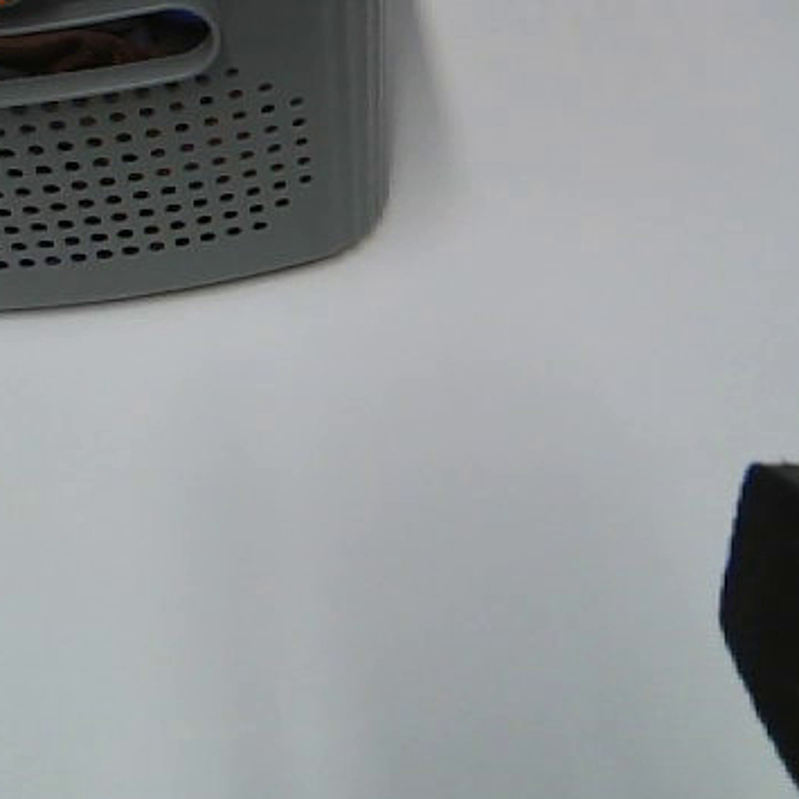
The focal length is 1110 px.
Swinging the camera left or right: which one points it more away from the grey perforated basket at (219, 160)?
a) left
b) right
b
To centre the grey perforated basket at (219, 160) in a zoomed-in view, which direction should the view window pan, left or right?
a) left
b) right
a
